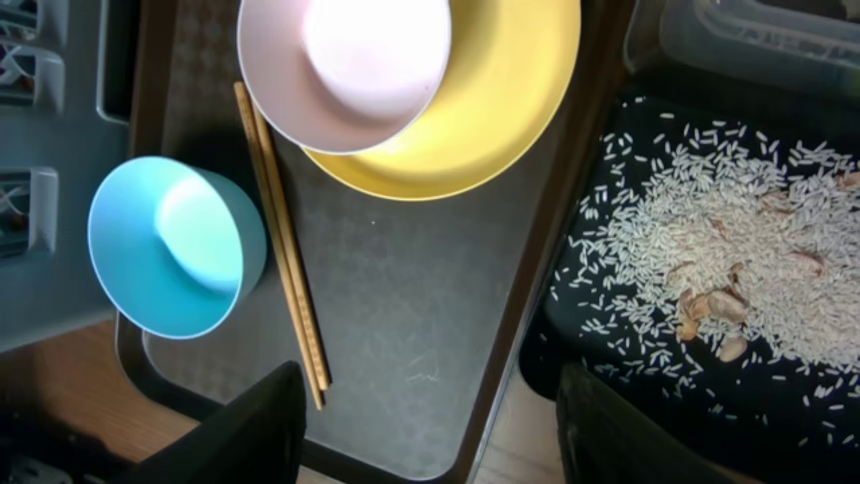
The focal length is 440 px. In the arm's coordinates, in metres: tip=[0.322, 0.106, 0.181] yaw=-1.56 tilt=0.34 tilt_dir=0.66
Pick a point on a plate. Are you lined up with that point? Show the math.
Plate: pixel (485, 120)
Where the gripper would land: (490, 249)
Offset right in the picture: about -0.005 m
Offset up in the picture: about 0.079 m
Picture right, in the arm's axes = (cos(yaw), sin(yaw)) = (cos(-1.56), sin(-1.56)) = (0.011, -1.000)
Picture up, in the arm's axes = (-sin(yaw), cos(yaw)) = (1.000, 0.011)
Move = offset right * picture right + offset up * picture up = -0.005 * (0.011, -1.000) + 0.079 * (1.000, 0.011) = (0.079, 0.006) m
New position = tip + move = (0.322, 0.106) + (0.079, 0.006) = (0.401, 0.112) m
Distance to move = sqrt(0.079^2 + 0.006^2) = 0.079 m
Lined up (within 0.02 m)? 0.079 >= 0.02, so no
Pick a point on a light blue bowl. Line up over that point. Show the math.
Light blue bowl: pixel (178, 234)
Where the gripper would land: (490, 249)
Offset right in the picture: about -0.234 m
Offset up in the picture: about 0.001 m
Picture right, in the arm's axes = (cos(yaw), sin(yaw)) = (cos(-1.56), sin(-1.56)) = (0.011, -1.000)
Picture up, in the arm's axes = (-sin(yaw), cos(yaw)) = (1.000, 0.011)
Move = offset right * picture right + offset up * picture up = -0.234 * (0.011, -1.000) + 0.001 * (1.000, 0.011) = (-0.002, 0.234) m
New position = tip + move = (0.322, 0.106) + (-0.002, 0.234) = (0.320, 0.340) m
Distance to move = sqrt((-0.002)^2 + 0.234^2) = 0.234 m
Lined up already (within 0.02 m)? 0.234 >= 0.02, so no
